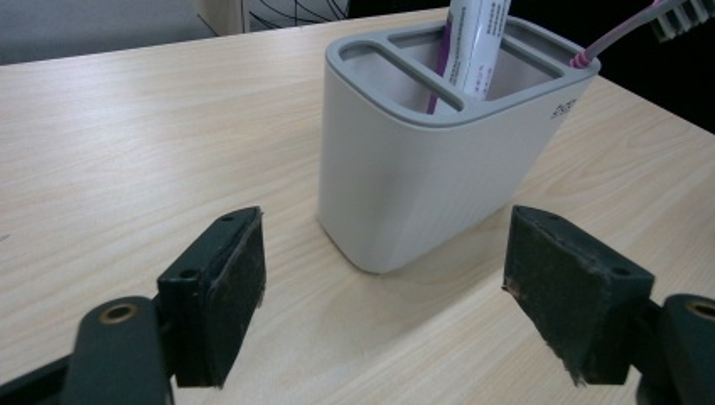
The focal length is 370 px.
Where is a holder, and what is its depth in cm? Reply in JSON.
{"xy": [430, 159], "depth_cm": 15.1}
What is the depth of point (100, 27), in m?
1.653
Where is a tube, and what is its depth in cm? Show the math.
Location: (478, 43)
Endpoints: (443, 38), (498, 51)
Size in pixels = sqrt((498 - 443)^2 + (51 - 38)^2) = 57 px
Real size: about 3.0 cm
Depth = focal length * real size / size in pixels = 370 * 3.0 / 57 = 19.5 cm
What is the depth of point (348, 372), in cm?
17.9
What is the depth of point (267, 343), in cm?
18.3
